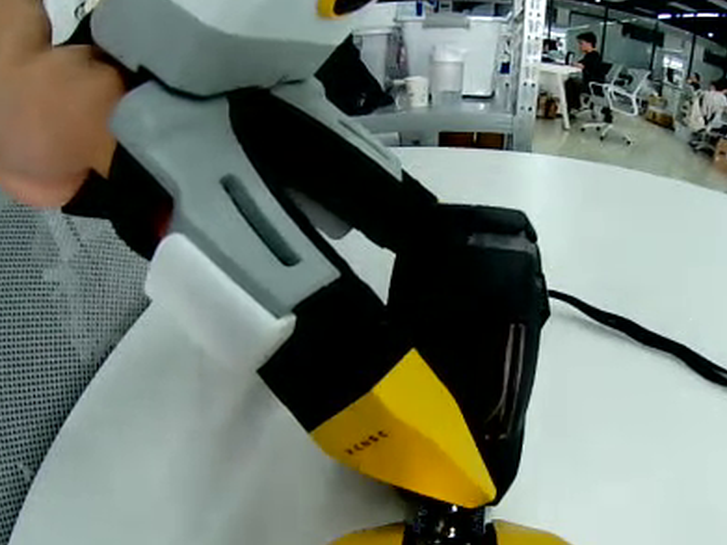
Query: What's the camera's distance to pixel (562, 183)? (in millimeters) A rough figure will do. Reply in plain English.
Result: Around 363 millimeters.
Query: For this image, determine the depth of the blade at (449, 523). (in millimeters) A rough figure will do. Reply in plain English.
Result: Roughly 103 millimeters.
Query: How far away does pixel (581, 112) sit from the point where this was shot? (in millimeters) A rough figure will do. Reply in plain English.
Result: 3698 millimeters, roughly.
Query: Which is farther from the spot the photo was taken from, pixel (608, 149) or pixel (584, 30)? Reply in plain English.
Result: I think pixel (584, 30).
